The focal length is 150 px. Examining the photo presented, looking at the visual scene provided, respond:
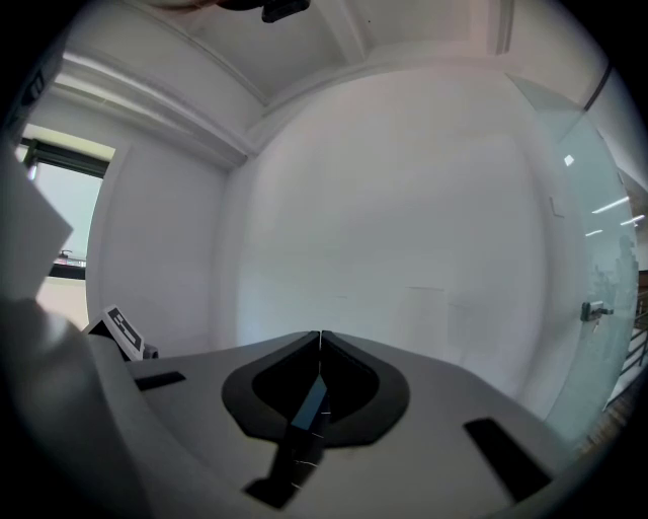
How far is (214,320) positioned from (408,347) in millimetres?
1534

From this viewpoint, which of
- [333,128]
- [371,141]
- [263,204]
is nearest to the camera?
[371,141]

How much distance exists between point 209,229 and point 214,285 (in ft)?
1.750

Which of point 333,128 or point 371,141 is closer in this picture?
point 371,141

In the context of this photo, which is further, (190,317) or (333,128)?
(190,317)

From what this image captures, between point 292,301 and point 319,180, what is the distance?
2.141 feet

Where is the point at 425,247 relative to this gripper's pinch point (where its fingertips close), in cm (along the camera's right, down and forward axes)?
(38.6, -9.0, 40.6)

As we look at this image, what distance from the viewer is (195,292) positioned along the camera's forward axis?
1.162 meters

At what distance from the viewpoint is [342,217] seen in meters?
0.681

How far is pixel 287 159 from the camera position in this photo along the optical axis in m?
0.909

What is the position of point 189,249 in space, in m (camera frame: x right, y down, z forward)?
(-1.212, -0.071, 1.113)

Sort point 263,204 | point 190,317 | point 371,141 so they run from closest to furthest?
point 371,141
point 263,204
point 190,317

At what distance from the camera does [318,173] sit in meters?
0.772

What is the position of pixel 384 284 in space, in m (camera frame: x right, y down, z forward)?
(0.234, 0.104, 0.572)

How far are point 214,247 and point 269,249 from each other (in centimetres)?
81.8

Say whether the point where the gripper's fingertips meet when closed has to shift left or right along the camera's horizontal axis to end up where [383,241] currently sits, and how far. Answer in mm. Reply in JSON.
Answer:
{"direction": "right", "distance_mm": 242}

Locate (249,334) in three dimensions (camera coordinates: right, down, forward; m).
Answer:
(-0.510, 0.518, 0.916)

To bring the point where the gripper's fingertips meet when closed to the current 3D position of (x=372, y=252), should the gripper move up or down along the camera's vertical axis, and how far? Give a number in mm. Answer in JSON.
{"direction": "up", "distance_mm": 73}

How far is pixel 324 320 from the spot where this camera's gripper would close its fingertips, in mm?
614

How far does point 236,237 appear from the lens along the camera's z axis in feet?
3.543

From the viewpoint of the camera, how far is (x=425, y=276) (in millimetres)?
503

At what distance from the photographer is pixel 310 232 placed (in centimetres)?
75.7

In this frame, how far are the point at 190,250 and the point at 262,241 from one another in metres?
0.843

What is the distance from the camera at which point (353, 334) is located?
1.976ft

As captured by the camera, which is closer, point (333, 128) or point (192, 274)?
point (333, 128)

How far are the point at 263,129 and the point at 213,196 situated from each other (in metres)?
0.809

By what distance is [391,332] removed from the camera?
0.536 metres
